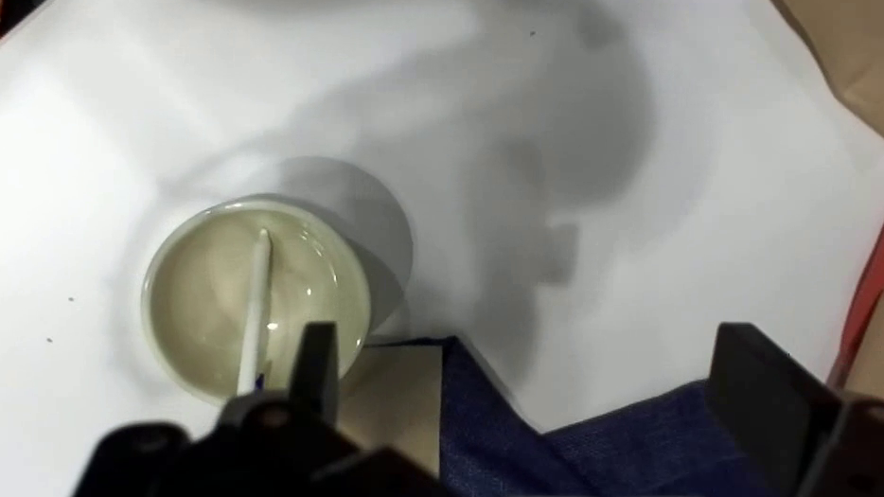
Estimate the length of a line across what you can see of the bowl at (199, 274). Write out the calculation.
Physical span ≈ 12.3 cm
Edge pixels: (143, 319), (363, 273)
Apparent span = √((363 - 143)² + (319 - 273)²) = 225 px
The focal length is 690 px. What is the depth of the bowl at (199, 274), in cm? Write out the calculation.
Distance = focal length × physical span / apparent span = 690 × 12.3 / 225 = 37.7 cm
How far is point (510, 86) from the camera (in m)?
0.446
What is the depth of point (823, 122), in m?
0.494
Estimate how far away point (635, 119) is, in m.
0.469
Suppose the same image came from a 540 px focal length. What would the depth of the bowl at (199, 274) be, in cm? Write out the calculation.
Distance = focal length × physical span / apparent span = 540 × 12.3 / 225 = 29.5 cm
